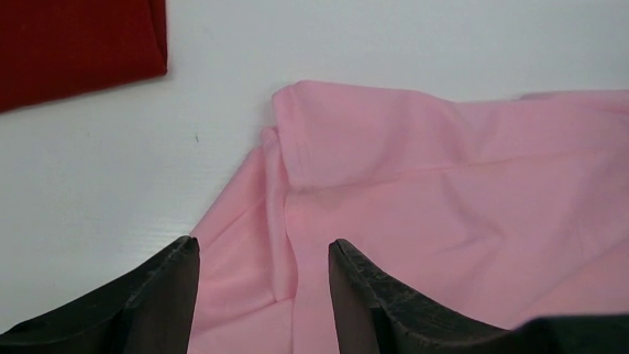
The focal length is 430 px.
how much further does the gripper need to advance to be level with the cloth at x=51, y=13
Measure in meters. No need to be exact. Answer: 0.26 m
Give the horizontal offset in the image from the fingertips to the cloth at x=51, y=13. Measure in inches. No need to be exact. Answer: 7 in to the left
